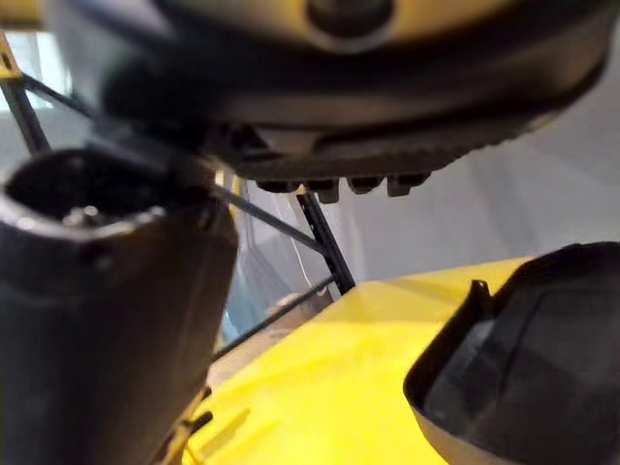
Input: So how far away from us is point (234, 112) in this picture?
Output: Around 2.0 inches
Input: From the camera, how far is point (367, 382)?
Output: Around 12.8 inches
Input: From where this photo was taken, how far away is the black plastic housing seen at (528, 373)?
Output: Around 9.0 inches
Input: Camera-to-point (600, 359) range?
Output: Around 8.6 inches
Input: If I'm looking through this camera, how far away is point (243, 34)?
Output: Around 1.6 inches
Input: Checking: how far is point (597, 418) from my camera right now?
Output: Around 7.0 inches
